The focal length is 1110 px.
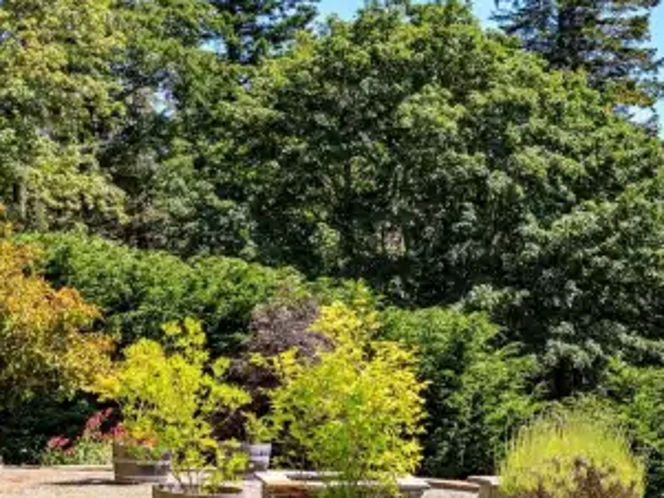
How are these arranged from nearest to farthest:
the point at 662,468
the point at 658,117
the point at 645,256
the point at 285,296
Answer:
the point at 662,468
the point at 285,296
the point at 645,256
the point at 658,117

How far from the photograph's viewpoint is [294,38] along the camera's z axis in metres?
34.0

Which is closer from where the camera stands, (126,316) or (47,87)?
(126,316)

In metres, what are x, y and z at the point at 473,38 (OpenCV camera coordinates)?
(3.21, -4.77, 25.40)

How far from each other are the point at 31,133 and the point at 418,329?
11.7m

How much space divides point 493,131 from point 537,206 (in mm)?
1925

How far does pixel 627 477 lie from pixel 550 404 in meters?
8.48

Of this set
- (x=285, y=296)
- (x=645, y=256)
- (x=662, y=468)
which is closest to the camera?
(x=662, y=468)

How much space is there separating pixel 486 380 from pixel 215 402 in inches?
337

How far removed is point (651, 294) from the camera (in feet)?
78.3

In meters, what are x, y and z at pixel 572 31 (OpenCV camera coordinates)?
(7.16, -6.45, 33.23)

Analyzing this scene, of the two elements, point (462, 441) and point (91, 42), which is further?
point (91, 42)

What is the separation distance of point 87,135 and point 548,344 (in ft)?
45.1

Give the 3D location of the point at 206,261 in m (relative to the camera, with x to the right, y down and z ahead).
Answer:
(-2.28, 0.23, 20.23)

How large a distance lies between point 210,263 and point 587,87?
14.5 m

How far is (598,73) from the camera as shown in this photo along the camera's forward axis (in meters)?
33.6

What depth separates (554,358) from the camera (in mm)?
22297

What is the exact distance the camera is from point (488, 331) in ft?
57.6

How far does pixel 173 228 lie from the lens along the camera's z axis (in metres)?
26.4

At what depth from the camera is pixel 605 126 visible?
1000 inches

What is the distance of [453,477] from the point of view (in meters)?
16.4

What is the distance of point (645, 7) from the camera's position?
33.9 meters

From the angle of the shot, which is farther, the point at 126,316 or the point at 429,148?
the point at 429,148
